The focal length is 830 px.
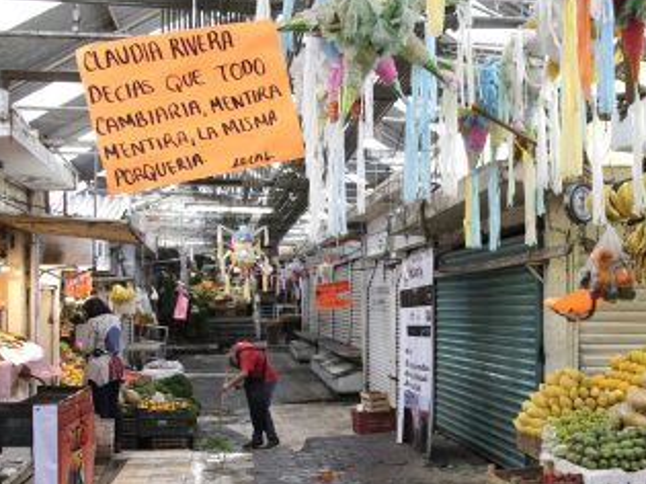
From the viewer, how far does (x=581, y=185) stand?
816 centimetres

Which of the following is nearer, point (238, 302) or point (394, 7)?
point (394, 7)

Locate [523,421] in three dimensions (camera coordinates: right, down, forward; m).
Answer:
(1.74, 1.55, 6.98)

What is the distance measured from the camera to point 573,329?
28.8 feet

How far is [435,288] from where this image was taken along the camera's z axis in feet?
46.5

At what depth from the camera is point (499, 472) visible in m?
5.78

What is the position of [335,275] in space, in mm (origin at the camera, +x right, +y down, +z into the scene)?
(430, 1117, 27208)

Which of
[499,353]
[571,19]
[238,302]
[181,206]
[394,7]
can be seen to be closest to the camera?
[571,19]

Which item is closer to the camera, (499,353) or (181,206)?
(499,353)

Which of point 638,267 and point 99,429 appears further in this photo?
point 99,429

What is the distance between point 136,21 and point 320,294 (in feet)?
28.5

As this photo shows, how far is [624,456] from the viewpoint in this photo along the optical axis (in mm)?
5372

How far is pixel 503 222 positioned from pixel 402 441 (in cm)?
436

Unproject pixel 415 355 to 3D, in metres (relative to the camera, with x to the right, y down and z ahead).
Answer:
(1.39, 1.71, 12.32)

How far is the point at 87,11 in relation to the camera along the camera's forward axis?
12.6 m

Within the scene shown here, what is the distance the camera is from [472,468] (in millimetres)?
11009

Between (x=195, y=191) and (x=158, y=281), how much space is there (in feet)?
62.4

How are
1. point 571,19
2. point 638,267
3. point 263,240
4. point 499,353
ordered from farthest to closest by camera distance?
point 263,240
point 499,353
point 638,267
point 571,19

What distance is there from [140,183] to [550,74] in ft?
8.01

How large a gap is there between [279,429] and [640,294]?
8.57 m

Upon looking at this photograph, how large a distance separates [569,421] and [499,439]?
502 centimetres

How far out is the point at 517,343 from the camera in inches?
405

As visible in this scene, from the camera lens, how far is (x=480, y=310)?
38.7ft
